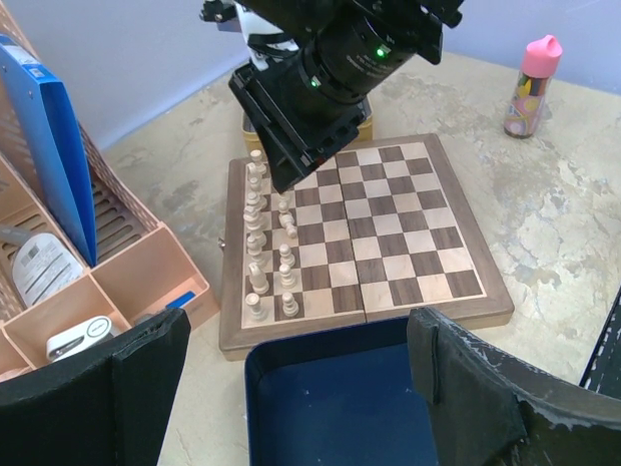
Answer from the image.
(1) How much left-right adjustment before the fingers are lined up with the dark blue square tray at <346, 412>, in mm?
Solution: 26 right
(2) How much approach distance remains between the fingertips and the dark blue square tray at <346, 412>, in mm? Number only.
Solution: 66
